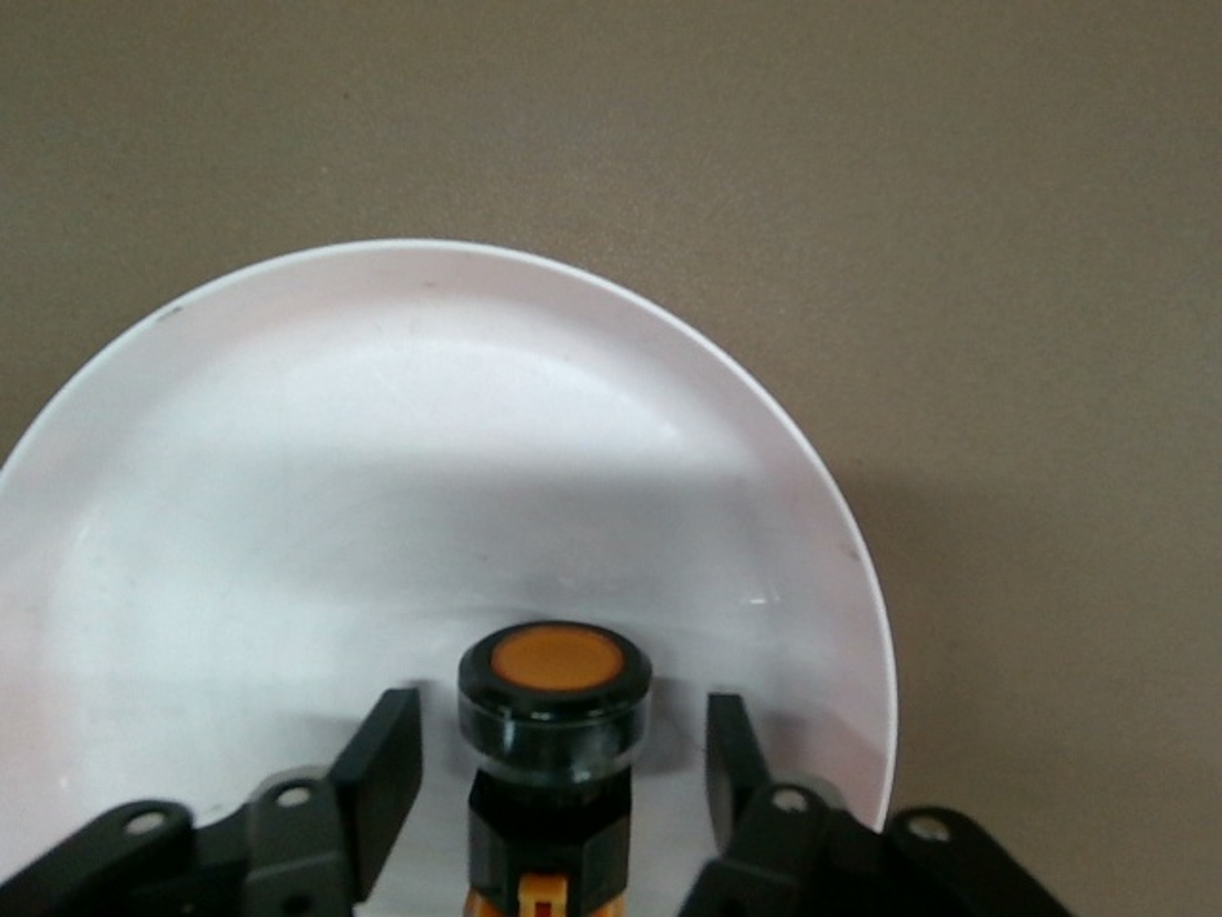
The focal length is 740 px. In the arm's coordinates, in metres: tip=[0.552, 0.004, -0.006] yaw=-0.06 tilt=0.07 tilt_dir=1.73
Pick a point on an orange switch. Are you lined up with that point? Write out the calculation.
Orange switch: pixel (556, 698)
Going straight down, the gripper lands at: (567, 730)
Error right in the picture ≈ 0.001 m
Error up in the picture ≈ 0.022 m
Picture right, in the arm's axes = (cos(yaw), sin(yaw)) = (cos(-0.06), sin(-0.06)) = (0.998, -0.060)
Picture up, in the arm's axes = (-sin(yaw), cos(yaw)) = (0.060, 0.998)
Move = error right × picture right + error up × picture up = 0.001 × (0.998, -0.060) + 0.022 × (0.060, 0.998) = (0.002, 0.022) m
Goal = tip + move = (0.552, 0.004) + (0.002, 0.022) = (0.554, 0.026) m
Distance to move = √(0.002² + 0.022²) = 0.022 m
Lined up (within 0.02 m)? 0.022 ≥ 0.02, so no
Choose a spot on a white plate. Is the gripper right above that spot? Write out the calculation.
White plate: pixel (384, 440)
Going straight down, the gripper lands at: (567, 730)
Error right in the picture ≈ -0.037 m
Error up in the picture ≈ 0.065 m
Picture right, in the arm's axes = (cos(yaw), sin(yaw)) = (cos(-0.06), sin(-0.06)) = (0.998, -0.060)
Picture up, in the arm's axes = (-sin(yaw), cos(yaw)) = (0.060, 0.998)
Move = error right × picture right + error up × picture up = -0.037 × (0.998, -0.060) + 0.065 × (0.060, 0.998) = (-0.033, 0.067) m
Goal = tip + move = (0.552, 0.004) + (-0.033, 0.067) = (0.519, 0.071) m
Distance to move = √((-0.033)² + 0.067²) = 0.075 m
Lined up (within 0.02 m)? 0.075 ≥ 0.02, so no
